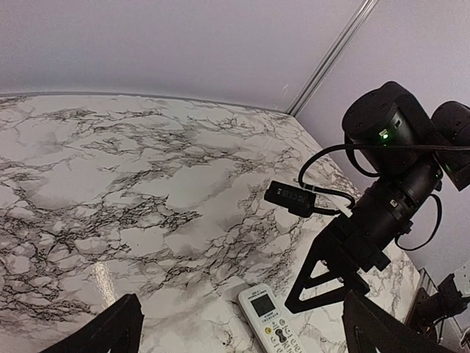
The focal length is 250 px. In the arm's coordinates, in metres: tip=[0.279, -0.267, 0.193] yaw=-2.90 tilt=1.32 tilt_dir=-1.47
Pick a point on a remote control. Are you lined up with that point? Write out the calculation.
Remote control: at (273, 331)
Where the gripper would land if it went straight down: below the image
Gap right in the image ≈ 0.129 m
Gap up in the image ≈ 0.046 m
Image right, in the arm's axes = (cos(yaw), sin(yaw)) = (cos(-2.90), sin(-2.90)) = (-0.971, -0.239)
Image up, in the arm's axes = (-sin(yaw), cos(yaw)) = (0.239, -0.971)
Move = gap right × image right + gap up × image up = 0.129 × (-0.971, -0.239) + 0.046 × (0.239, -0.971) = (-0.114, -0.075) m
Goal = tip + move = (0.279, -0.267) + (-0.114, -0.075) = (0.165, -0.342) m
Distance to move = √((-0.114)² + (-0.075)²) = 0.136 m
Lined up (within 0.02 m)? 0.136 ≥ 0.02, so no
